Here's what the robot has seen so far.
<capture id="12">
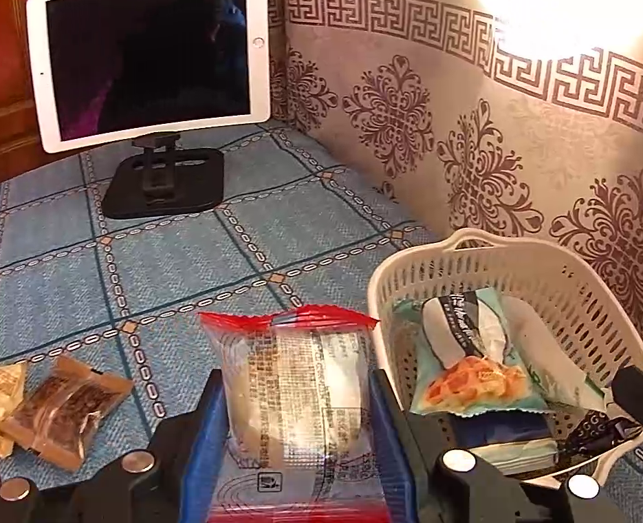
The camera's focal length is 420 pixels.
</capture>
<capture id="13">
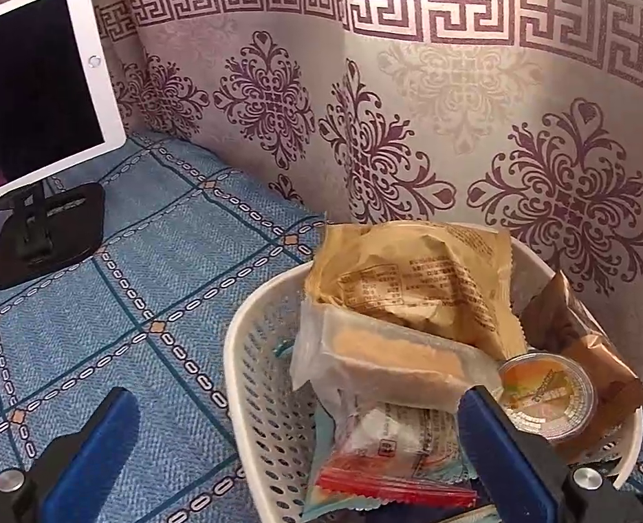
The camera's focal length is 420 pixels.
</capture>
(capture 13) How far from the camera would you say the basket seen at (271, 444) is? 0.170m
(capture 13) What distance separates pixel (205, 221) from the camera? 0.370m
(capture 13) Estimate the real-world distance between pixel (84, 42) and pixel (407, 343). 0.339m
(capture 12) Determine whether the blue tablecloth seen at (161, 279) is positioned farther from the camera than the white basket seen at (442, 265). yes
